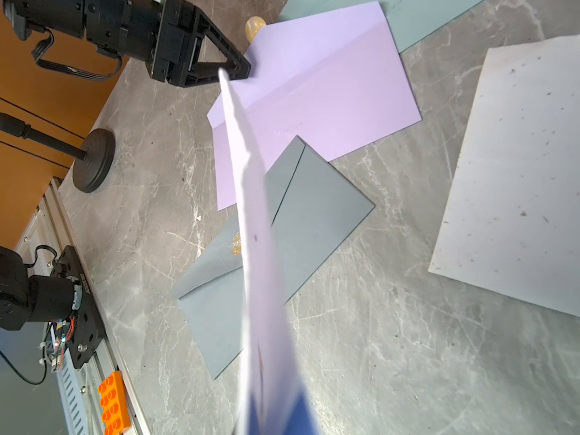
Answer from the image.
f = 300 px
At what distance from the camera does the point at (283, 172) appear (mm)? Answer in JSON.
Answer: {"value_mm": 315}
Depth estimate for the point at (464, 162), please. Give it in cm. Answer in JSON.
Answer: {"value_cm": 23.9}
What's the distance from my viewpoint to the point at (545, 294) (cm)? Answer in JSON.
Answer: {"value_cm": 19.6}
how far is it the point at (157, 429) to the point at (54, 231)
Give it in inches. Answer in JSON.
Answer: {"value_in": 17.5}
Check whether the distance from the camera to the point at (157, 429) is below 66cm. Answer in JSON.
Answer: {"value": true}
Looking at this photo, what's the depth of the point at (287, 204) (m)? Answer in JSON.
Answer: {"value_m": 0.303}
